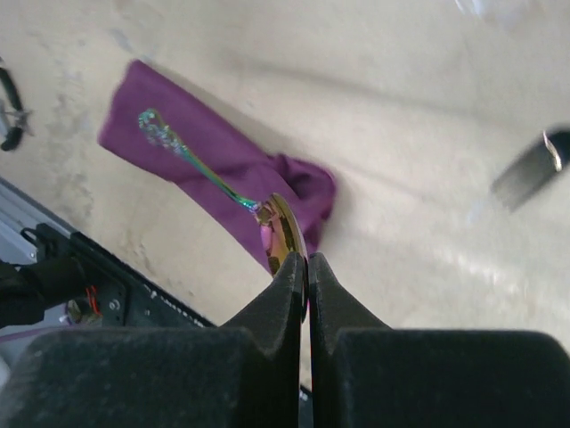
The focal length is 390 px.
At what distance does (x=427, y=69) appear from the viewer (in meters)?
0.260

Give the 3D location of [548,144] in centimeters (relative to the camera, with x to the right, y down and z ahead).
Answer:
(16.5, -4.3, 23.1)

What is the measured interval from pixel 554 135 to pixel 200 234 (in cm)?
32.5

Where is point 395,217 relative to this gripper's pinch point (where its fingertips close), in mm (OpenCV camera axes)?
(78, -15, 146)

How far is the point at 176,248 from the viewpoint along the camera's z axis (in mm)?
443

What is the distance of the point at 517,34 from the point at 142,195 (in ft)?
1.277

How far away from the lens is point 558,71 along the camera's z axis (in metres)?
0.220

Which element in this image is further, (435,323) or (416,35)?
(435,323)

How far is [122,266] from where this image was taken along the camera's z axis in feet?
1.675

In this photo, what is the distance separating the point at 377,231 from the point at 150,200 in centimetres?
26.7

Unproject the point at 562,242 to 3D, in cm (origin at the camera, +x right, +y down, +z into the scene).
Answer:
(18.0, 1.8, 23.7)

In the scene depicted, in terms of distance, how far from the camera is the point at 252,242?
0.350 meters

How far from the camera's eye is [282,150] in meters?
0.338

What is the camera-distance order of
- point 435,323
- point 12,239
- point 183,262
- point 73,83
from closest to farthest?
point 435,323 → point 183,262 → point 73,83 → point 12,239

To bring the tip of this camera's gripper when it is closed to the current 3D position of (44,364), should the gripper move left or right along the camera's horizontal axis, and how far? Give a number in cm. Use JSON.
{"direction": "left", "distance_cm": 2.8}

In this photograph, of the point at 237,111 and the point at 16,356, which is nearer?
the point at 237,111

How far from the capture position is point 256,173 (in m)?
0.316

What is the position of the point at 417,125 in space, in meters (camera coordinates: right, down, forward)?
(0.095, -0.063, 0.272)

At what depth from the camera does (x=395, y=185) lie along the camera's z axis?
11.43 inches

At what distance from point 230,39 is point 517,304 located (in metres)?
0.313

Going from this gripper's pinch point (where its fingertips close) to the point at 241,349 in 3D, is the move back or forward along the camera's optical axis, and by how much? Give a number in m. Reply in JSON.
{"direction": "back", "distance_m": 0.115}

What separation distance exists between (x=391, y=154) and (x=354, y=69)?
6.9cm

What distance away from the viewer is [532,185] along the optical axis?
0.240 meters

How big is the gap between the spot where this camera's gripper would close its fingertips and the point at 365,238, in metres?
0.174

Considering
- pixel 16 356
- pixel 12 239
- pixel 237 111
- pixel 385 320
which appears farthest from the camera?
pixel 16 356

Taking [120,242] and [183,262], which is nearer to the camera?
[183,262]

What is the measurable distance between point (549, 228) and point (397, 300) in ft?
0.403
